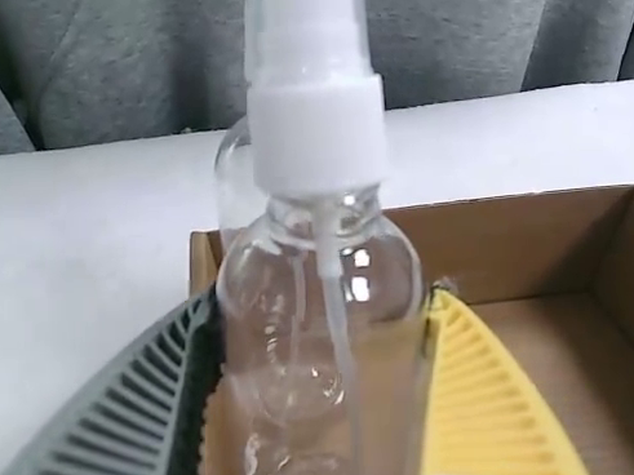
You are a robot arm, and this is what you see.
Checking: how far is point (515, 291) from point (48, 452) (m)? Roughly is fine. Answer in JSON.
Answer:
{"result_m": 0.19}
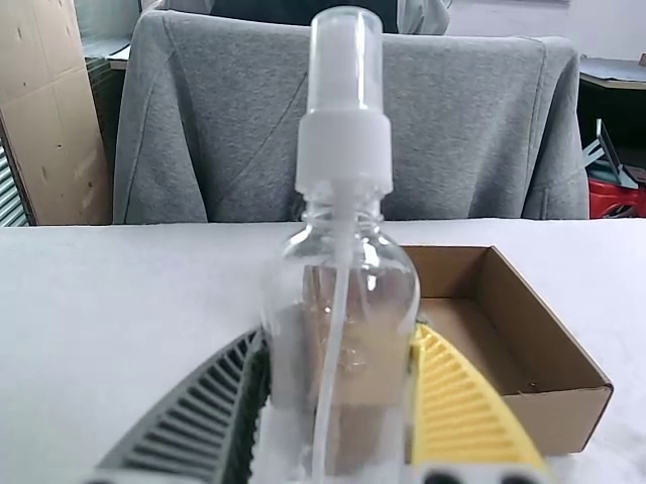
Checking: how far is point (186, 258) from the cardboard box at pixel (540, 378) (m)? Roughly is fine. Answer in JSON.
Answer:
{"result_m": 0.31}
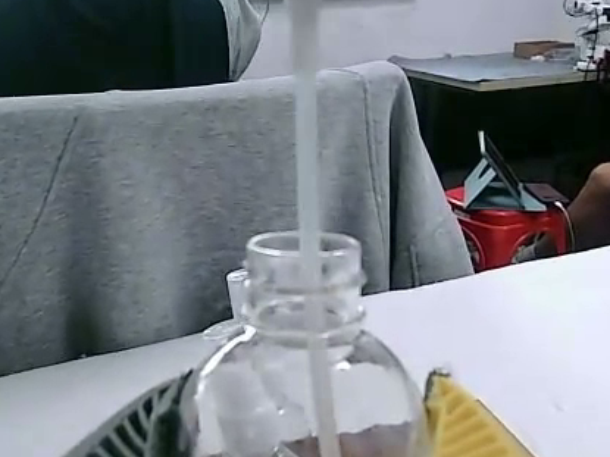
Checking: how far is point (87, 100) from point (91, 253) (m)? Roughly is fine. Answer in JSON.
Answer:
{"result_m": 0.10}
